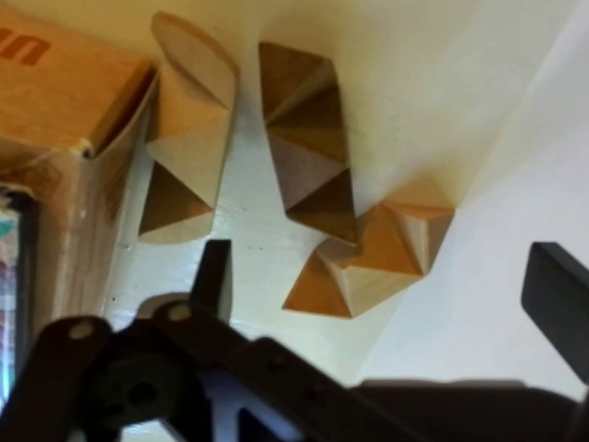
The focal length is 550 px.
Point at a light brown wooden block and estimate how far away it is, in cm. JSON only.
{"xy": [370, 268], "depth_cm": 18.0}
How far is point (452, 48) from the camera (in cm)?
15.1
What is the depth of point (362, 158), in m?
0.18
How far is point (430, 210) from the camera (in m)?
0.18
